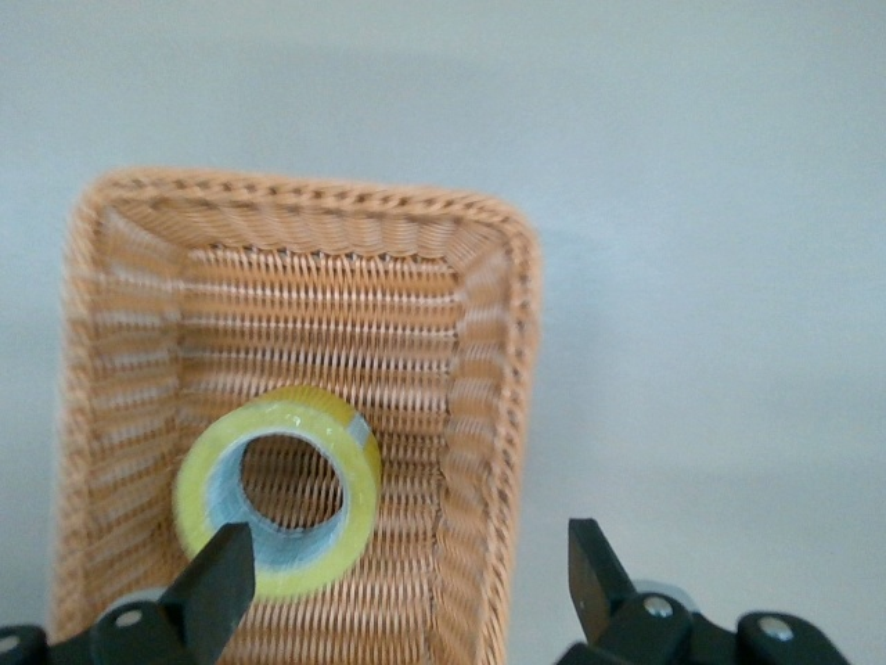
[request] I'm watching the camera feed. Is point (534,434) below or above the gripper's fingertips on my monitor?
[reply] above
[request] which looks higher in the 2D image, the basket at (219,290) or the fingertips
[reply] the basket at (219,290)
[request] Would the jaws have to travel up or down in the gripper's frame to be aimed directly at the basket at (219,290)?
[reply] up
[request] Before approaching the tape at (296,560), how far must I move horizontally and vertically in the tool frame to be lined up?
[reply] 7.2 cm to the left and 8.3 cm down
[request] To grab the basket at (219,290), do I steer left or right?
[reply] left
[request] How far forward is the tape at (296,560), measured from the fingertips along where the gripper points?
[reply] 12.9 cm
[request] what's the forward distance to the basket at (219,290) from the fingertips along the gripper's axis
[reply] 17.7 cm
